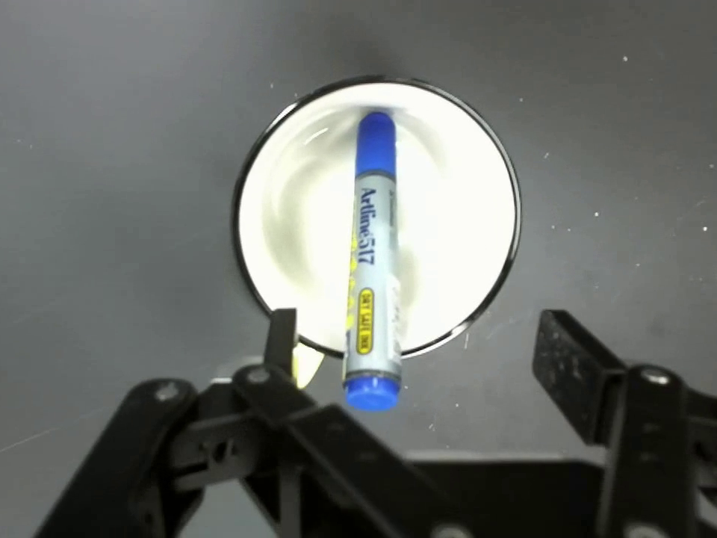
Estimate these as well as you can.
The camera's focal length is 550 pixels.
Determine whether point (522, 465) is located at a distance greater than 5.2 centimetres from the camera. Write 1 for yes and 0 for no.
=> 1
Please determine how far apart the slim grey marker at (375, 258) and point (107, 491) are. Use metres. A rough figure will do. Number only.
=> 0.12
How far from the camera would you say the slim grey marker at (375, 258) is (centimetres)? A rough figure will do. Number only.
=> 18
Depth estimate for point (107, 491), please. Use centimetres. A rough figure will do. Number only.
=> 8
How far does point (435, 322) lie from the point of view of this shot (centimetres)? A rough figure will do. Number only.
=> 19
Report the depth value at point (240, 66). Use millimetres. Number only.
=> 244
